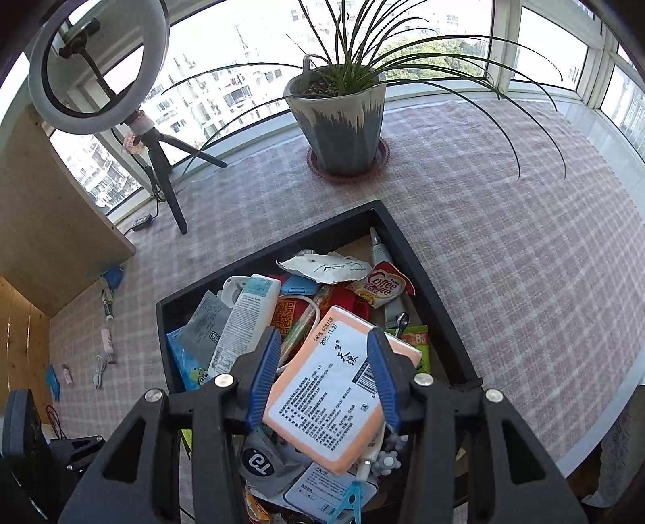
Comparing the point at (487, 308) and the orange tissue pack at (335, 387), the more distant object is the point at (487, 308).
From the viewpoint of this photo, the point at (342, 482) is 0.15 meters away.
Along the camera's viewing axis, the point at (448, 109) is 0.40 meters out.
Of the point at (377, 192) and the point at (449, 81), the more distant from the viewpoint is the point at (449, 81).
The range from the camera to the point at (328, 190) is 0.36 meters.
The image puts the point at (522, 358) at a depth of 0.21 meters.
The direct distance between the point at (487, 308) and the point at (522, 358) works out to 0.08 meters.
